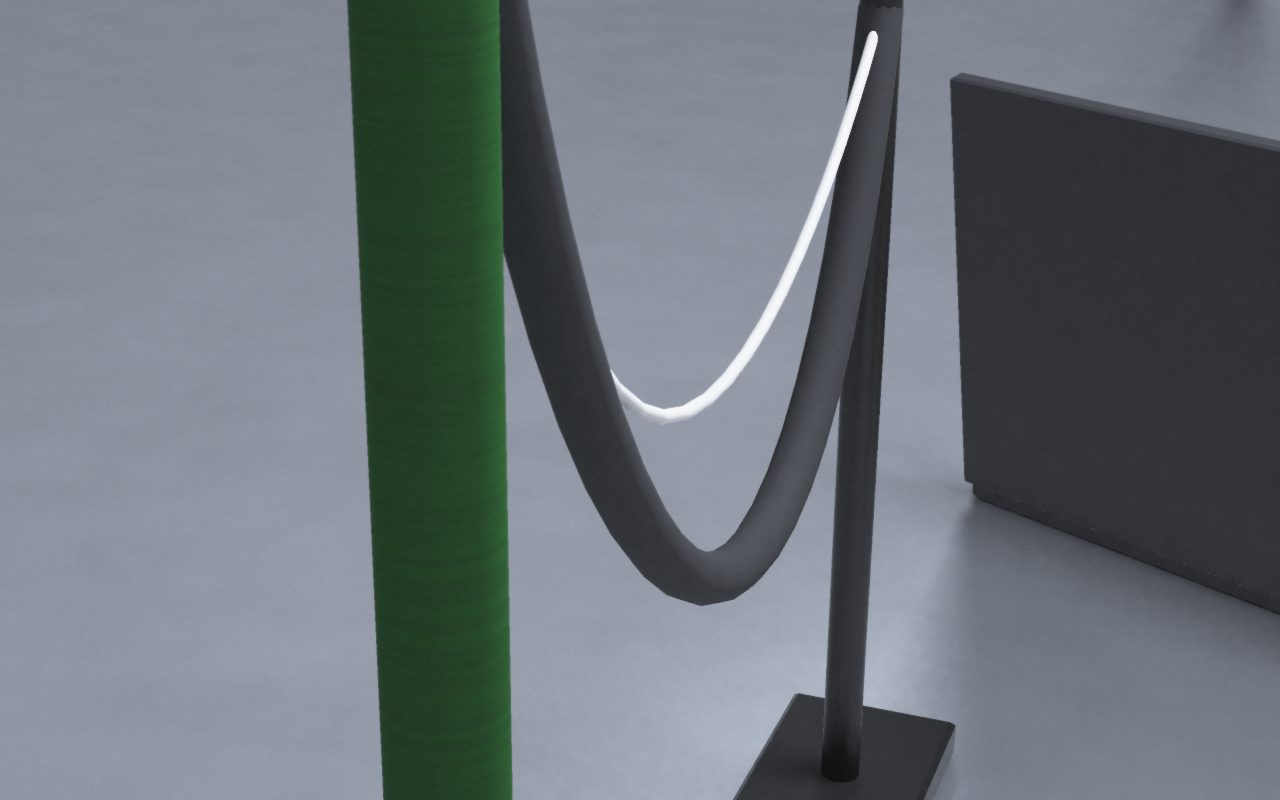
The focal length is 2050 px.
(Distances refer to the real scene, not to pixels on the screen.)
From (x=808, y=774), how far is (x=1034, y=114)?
29.2 centimetres

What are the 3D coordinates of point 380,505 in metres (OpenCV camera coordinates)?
(-0.043, 0.018, 0.343)

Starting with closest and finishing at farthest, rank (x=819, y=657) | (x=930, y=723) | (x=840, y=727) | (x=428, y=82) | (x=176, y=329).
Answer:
(x=428, y=82)
(x=840, y=727)
(x=930, y=723)
(x=819, y=657)
(x=176, y=329)

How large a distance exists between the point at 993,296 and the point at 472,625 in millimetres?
573

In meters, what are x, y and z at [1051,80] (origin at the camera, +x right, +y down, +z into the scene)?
(0.344, -0.267, 1.714)

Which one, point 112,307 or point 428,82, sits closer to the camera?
point 428,82

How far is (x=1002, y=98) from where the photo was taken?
0.837m

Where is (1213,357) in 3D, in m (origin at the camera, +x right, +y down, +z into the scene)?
(0.228, -0.017, 0.814)

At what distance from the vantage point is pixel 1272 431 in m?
0.808

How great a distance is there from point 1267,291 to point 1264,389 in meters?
0.043

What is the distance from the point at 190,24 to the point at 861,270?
1404 millimetres

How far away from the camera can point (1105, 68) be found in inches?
69.15

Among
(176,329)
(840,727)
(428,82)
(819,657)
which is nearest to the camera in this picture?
(428,82)

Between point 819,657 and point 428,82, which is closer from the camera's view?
point 428,82

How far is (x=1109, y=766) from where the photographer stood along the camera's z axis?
739 mm

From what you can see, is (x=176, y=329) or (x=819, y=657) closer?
(x=819, y=657)

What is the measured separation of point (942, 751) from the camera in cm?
72.2

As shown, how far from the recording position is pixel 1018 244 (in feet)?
2.834

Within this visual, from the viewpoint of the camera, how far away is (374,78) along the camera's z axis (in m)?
0.314

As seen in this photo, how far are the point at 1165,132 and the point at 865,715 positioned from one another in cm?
25.2

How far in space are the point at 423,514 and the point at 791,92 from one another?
4.476ft

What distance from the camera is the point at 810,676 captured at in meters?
0.797

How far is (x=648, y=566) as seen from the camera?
0.464 metres
